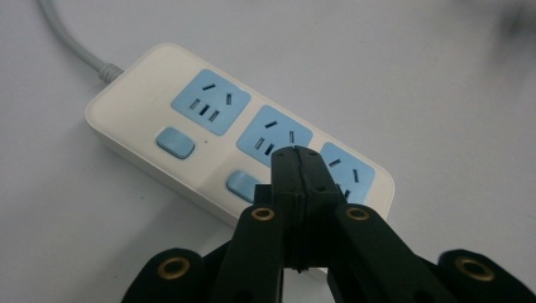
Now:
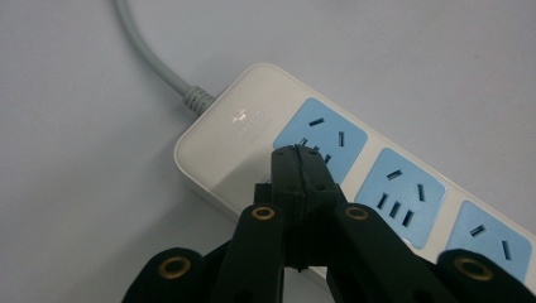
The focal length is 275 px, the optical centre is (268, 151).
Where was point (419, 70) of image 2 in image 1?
[311, 52]
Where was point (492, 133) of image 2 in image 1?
[369, 99]
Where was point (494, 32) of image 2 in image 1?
[375, 22]
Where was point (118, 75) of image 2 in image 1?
[41, 58]
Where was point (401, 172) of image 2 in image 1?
[277, 122]
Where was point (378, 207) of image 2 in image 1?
[256, 148]
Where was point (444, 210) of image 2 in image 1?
hidden
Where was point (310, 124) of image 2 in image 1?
[203, 88]
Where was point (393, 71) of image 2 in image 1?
[290, 53]
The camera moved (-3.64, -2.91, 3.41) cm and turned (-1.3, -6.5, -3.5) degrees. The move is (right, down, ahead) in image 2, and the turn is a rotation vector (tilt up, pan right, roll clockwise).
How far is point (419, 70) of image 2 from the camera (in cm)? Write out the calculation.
Match in image 1: (311, 52)
Lens distortion: small
Corrected for the turn = (311, 52) rotated by (1.3, 6.5, 3.5) degrees = (351, 46)
Shift in x = 351 - 419 = -68 px
Pixels from centre = 351 - 268 = 83 px
Depth = (focal length * move right - pixels from centre * move ahead) / shift = (275 * (-3.64) - 83 * 3.41) / (-68) = (-1001 - 283.03) / (-68) = -1284.03 / (-68) = 18.9 cm
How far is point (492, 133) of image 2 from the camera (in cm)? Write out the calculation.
Match in image 1: (369, 99)
Lens distortion: small
Corrected for the turn = (369, 99) rotated by (1.3, 6.5, 3.5) degrees = (410, 97)
Shift in x = 410 - 492 = -82 px
Pixels from centre = 410 - 268 = 142 px
Depth = (focal length * move right - pixels from centre * move ahead) / shift = (275 * (-3.64) - 142 * 3.41) / (-82) = (-1001 - 484.22) / (-82) = -1485.22 / (-82) = 18.1 cm
